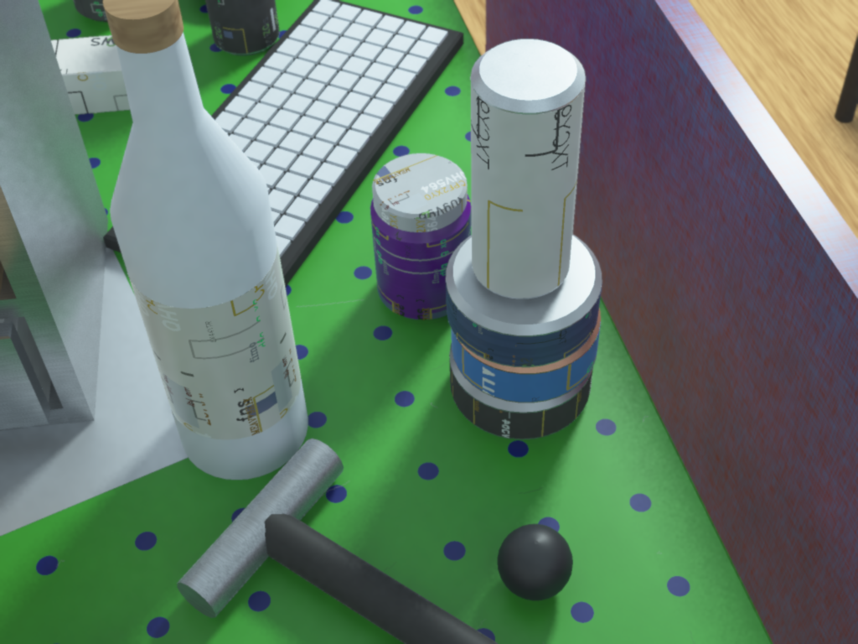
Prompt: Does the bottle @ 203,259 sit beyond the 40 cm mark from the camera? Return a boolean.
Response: true

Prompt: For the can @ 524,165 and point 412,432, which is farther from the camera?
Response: point 412,432

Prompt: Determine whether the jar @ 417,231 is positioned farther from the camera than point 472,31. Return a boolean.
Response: false

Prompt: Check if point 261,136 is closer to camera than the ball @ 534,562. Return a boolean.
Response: false

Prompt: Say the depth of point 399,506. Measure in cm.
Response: 69.7 cm

